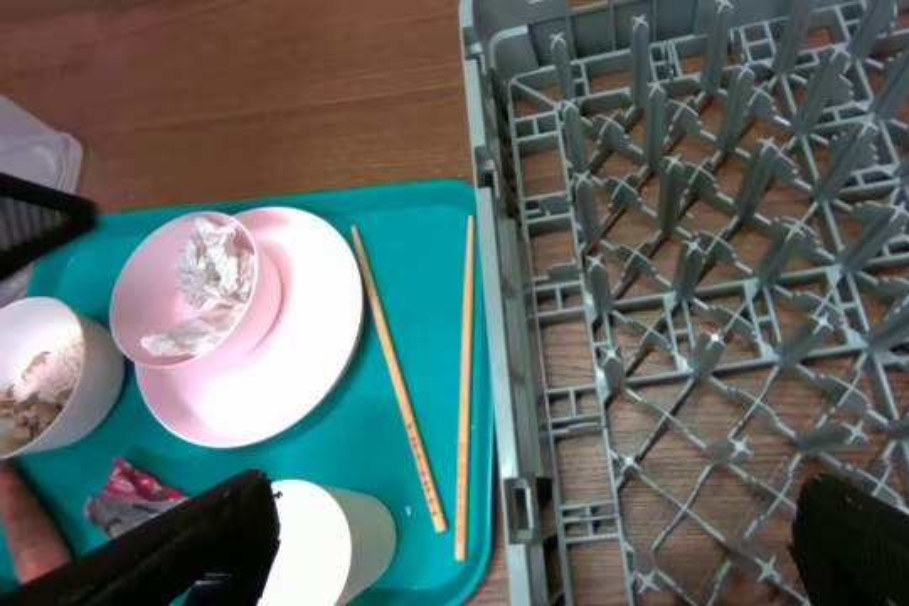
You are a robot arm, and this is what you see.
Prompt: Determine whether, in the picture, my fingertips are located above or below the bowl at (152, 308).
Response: Below.

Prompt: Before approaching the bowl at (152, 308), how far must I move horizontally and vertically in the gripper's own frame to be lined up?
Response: 29.4 cm left and 10.7 cm down.

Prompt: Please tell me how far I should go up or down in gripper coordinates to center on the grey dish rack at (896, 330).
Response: 6.4 cm down.

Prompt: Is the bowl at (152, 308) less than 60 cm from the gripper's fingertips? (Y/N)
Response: Y.

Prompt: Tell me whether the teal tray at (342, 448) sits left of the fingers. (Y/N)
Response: Y.

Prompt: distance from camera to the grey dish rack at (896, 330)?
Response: Approximately 29.0 cm.

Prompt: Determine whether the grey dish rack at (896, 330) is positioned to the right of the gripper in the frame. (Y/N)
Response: Y.

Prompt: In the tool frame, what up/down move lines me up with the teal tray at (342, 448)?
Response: 18.1 cm down.

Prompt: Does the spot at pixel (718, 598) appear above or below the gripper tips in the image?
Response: Below.

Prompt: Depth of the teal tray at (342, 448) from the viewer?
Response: Approximately 38.1 cm.

